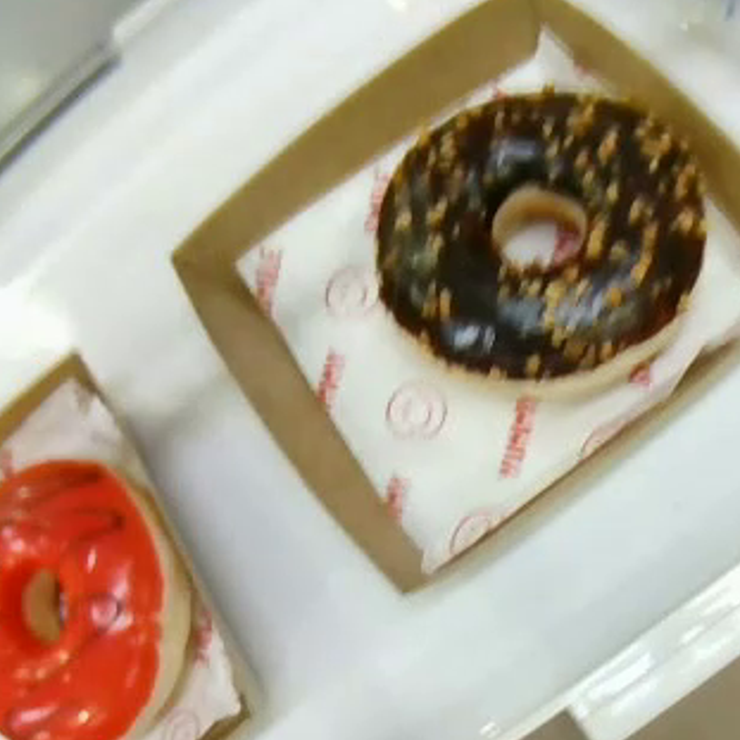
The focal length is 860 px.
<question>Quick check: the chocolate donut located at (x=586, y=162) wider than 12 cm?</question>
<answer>no</answer>
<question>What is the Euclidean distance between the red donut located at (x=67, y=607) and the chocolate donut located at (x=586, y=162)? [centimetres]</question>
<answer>19.3 cm</answer>
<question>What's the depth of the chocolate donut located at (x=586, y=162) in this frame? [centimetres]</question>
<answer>22.0 cm</answer>
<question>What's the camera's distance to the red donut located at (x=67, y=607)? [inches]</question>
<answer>9.1 in</answer>
